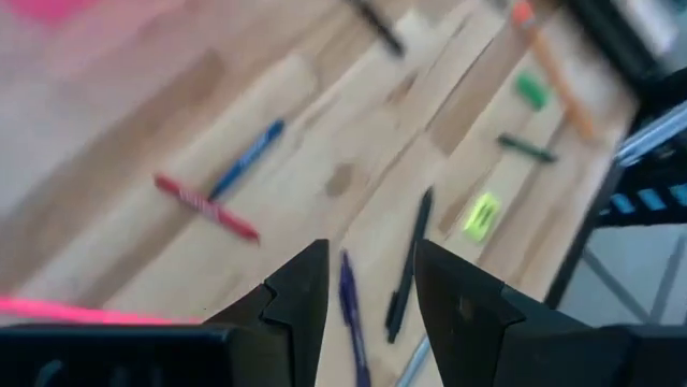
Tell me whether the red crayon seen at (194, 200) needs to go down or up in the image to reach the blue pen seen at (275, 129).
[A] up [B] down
A
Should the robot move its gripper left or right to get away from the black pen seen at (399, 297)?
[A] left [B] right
A
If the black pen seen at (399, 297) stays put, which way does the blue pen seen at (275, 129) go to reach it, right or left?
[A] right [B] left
A
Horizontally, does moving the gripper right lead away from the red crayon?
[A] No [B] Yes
B
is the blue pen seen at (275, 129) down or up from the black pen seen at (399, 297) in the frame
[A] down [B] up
B
